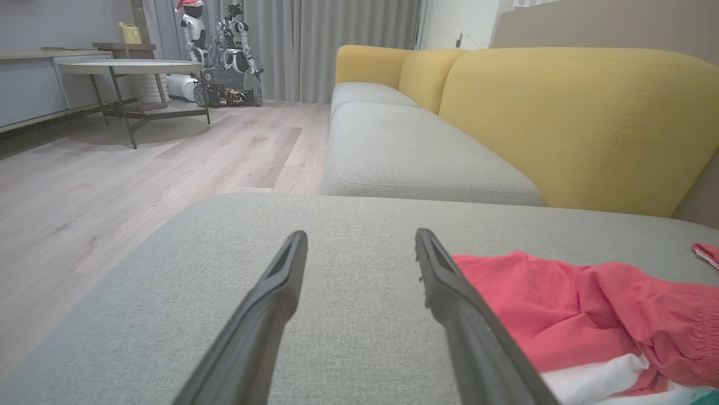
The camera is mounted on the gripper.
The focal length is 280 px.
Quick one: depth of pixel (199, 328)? approximately 0.237 m
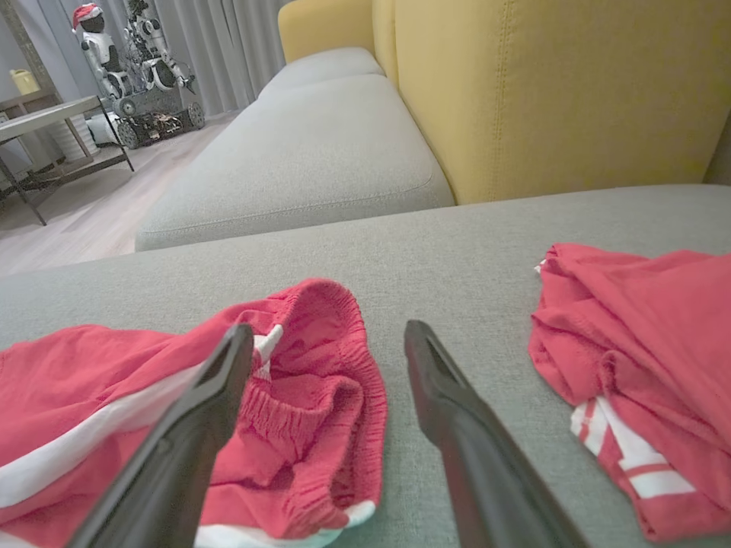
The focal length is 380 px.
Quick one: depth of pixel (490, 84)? approximately 0.485 m
